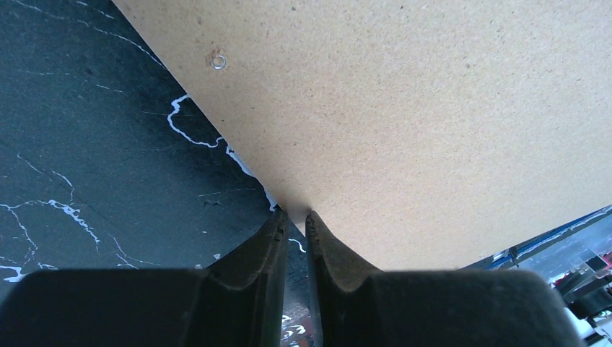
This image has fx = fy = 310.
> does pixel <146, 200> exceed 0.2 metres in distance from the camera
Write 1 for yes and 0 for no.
0
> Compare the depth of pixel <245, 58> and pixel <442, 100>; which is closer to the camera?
pixel <245, 58>
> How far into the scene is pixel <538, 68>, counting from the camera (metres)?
about 0.125 metres
